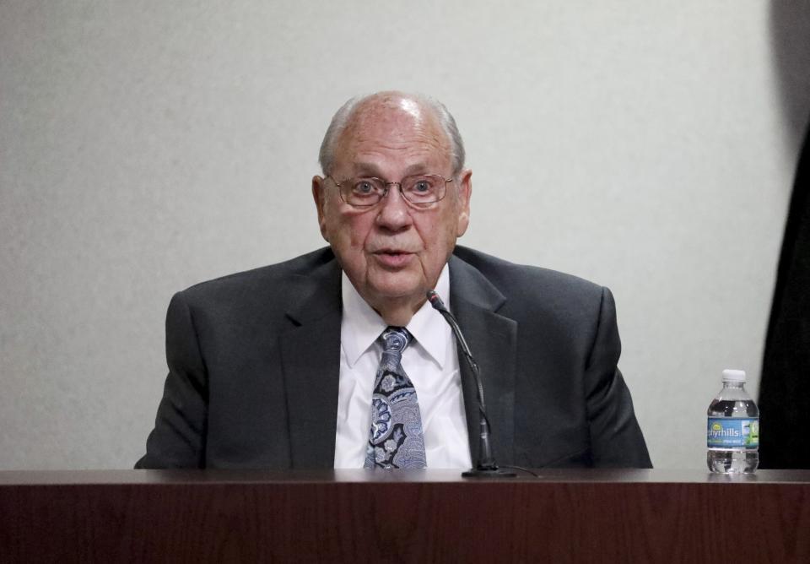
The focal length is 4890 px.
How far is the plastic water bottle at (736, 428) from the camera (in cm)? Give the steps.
Edges: (732, 369), (732, 474)
True size ≈ 11.0 cm
Size in pixels = 474 - 369 = 105 px
Distance = focal length × true size / size in pixels = 4890 × 11.0 / 105 = 512.3 cm
